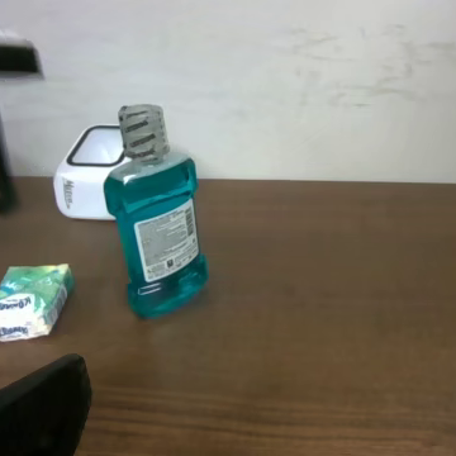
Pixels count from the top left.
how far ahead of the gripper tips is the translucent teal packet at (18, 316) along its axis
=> Looks like 7.8 inches.
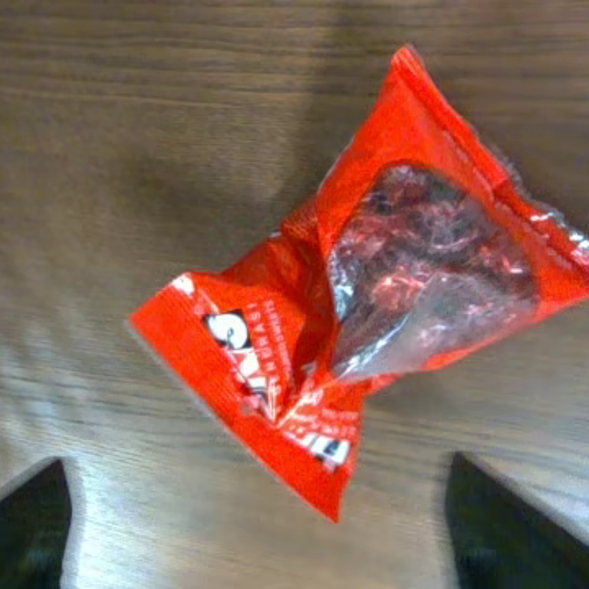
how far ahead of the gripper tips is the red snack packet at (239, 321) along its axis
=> Looks like 3.8 inches.
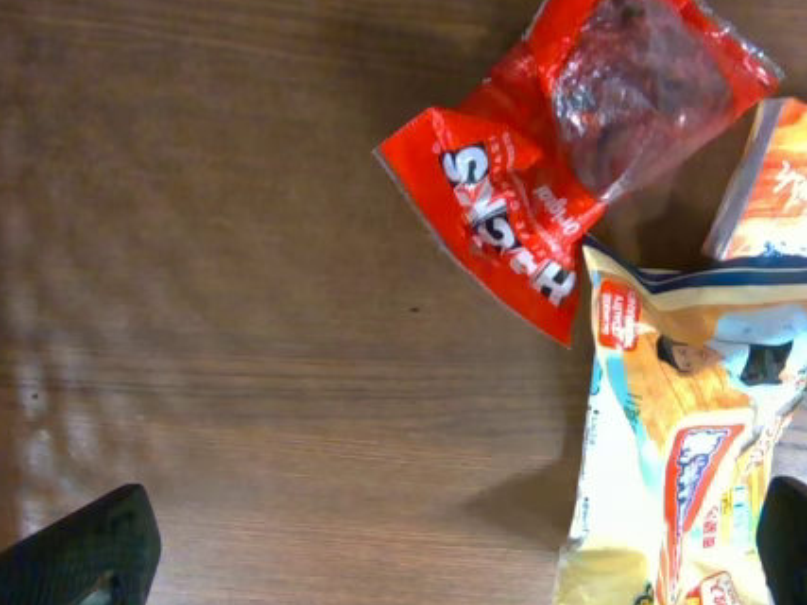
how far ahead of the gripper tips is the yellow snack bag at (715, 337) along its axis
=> Looks like 5.7 inches.
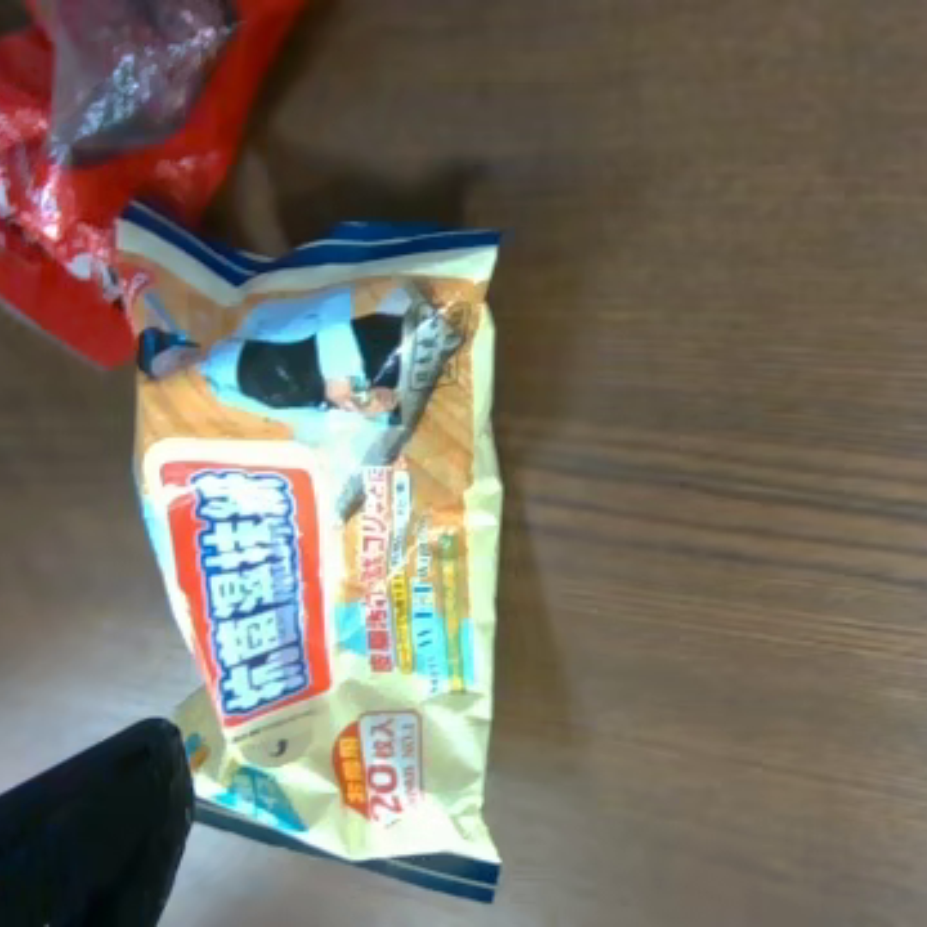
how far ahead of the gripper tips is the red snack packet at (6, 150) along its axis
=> Looks like 8.0 inches.
